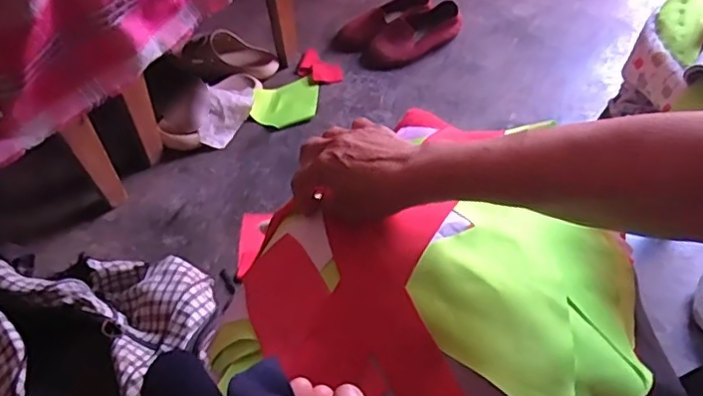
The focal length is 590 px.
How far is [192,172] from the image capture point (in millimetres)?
1015

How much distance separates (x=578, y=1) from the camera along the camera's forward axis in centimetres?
136.2

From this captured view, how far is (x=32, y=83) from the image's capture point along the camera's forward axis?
0.685 metres

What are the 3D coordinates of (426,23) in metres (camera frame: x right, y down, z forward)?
(0.156, -0.362, 1.222)

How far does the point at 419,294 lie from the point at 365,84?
0.783 m

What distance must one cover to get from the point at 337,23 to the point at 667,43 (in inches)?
33.43

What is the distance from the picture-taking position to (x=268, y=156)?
103.5cm

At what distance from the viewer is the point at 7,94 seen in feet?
2.264

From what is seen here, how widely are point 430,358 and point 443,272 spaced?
0.225 ft

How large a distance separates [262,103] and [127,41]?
416 mm

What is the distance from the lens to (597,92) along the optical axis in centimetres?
112.7

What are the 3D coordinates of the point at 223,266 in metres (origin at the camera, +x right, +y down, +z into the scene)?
(-0.192, 0.102, 0.884)

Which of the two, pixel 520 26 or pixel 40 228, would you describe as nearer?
pixel 40 228

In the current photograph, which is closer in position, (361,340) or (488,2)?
(361,340)

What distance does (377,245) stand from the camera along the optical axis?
458mm

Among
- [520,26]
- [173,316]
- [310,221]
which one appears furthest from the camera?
[520,26]

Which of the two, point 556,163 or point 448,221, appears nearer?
point 556,163

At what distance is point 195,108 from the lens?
102.2 centimetres

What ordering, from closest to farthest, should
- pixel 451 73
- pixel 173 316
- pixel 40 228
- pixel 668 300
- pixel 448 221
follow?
pixel 448 221, pixel 173 316, pixel 668 300, pixel 40 228, pixel 451 73

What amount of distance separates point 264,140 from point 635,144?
78.9 centimetres

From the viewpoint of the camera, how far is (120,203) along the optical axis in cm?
94.7

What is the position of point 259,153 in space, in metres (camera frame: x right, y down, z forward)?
(-0.161, -0.077, 1.032)

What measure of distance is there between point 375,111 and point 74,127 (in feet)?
1.659
